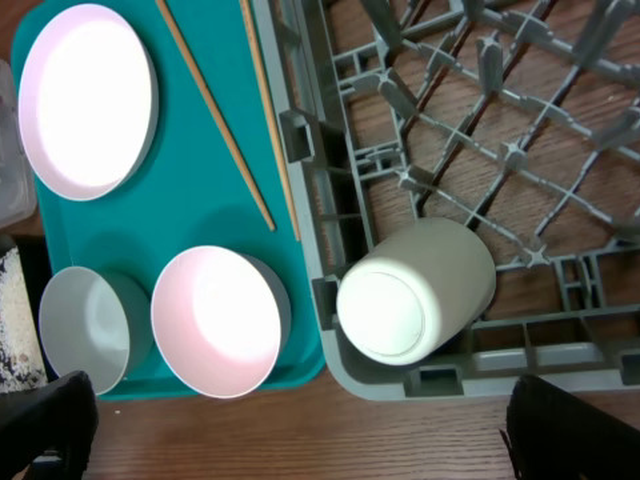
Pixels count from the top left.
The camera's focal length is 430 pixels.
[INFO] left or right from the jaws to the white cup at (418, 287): Right.
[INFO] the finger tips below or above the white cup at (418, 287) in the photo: Below.
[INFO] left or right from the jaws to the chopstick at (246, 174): Left.
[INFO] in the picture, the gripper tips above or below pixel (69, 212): Below.
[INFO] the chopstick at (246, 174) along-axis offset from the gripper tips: 11.1 in.
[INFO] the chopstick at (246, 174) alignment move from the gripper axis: Left by 1.9 in; down by 1.2 in.
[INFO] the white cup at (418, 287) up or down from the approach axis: Down.
